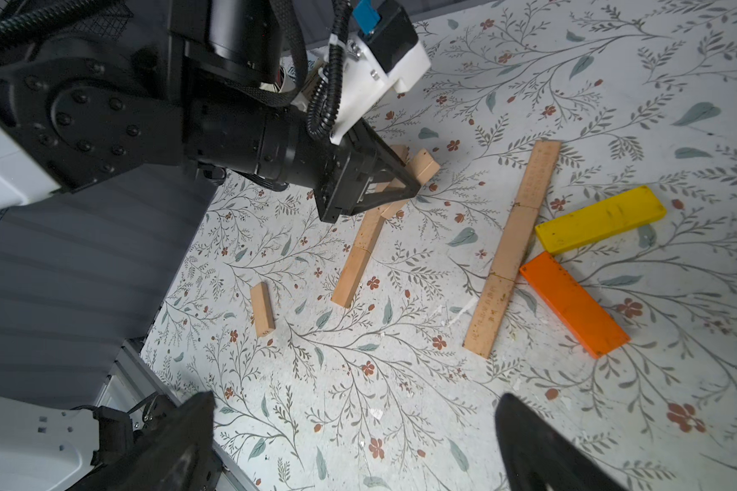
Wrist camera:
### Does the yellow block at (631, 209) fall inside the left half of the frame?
No.

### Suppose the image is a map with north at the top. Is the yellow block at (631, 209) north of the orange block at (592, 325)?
Yes.

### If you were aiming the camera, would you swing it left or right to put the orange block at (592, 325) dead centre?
Right.

